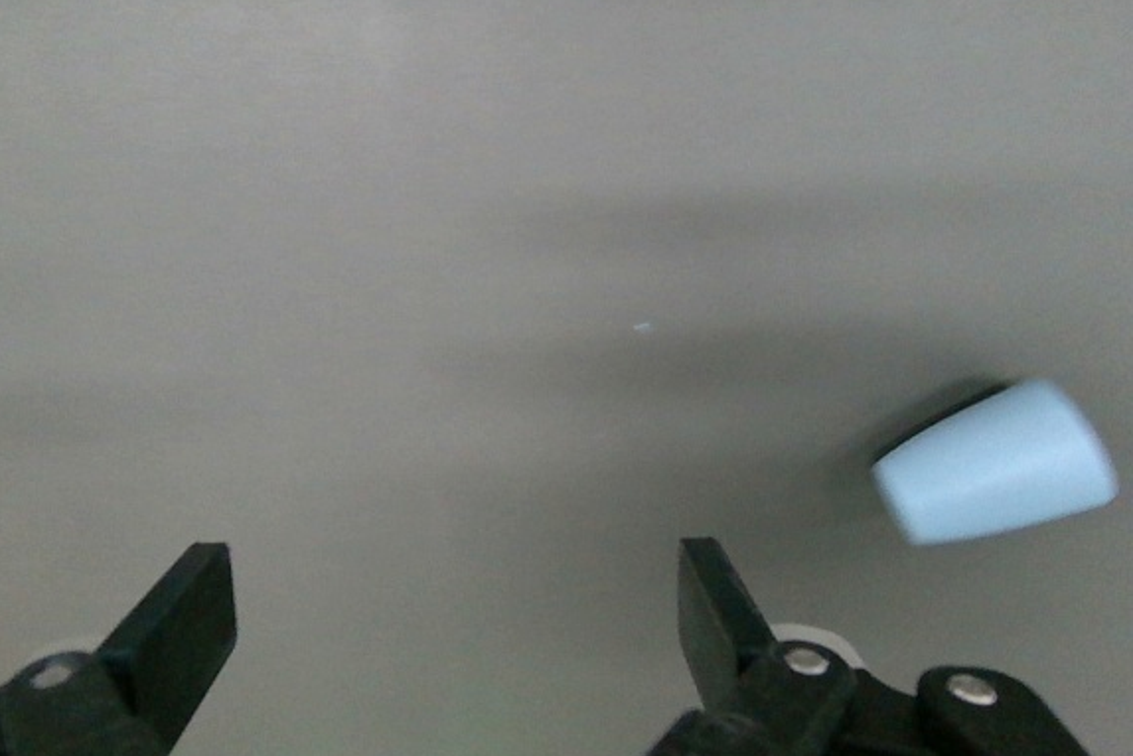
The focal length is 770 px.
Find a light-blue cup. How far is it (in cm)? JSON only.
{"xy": [1017, 460], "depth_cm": 44.9}
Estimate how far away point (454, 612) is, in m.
0.535
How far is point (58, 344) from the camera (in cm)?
47.6
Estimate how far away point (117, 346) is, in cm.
47.6
